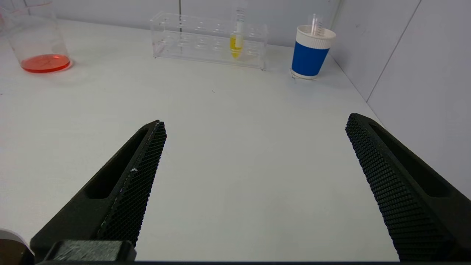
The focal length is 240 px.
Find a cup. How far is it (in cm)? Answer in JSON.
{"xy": [313, 45], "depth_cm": 45.6}
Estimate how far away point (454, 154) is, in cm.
27.3
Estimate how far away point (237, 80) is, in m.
0.467
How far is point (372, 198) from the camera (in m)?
0.275
